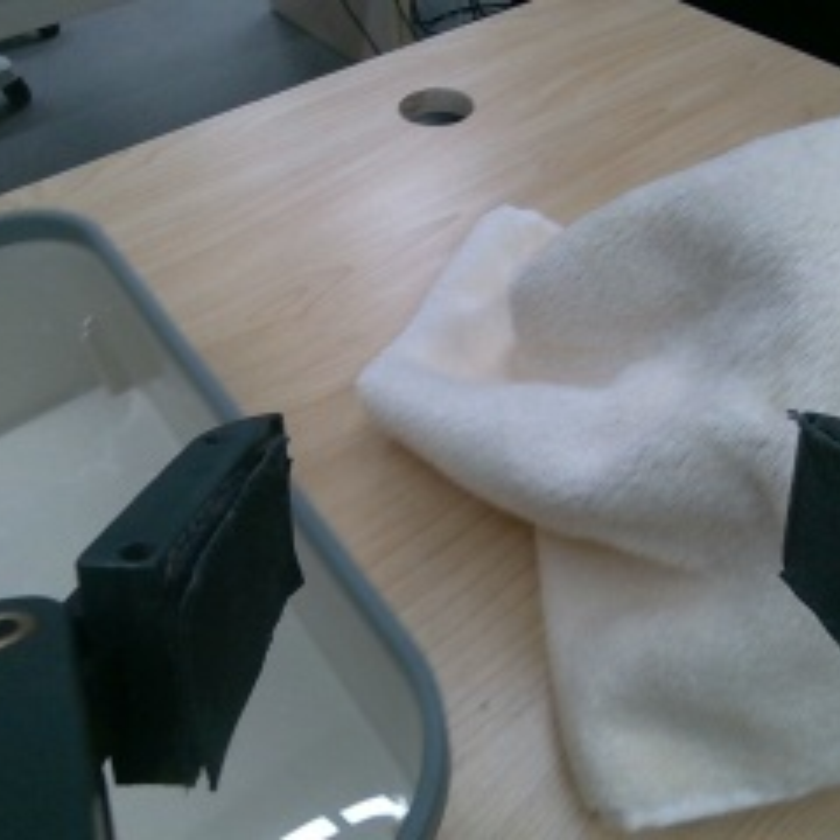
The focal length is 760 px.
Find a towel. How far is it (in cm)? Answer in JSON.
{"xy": [617, 341], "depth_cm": 24.8}
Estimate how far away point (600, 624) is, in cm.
23.8
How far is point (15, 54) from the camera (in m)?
1.839
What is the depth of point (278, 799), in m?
0.232
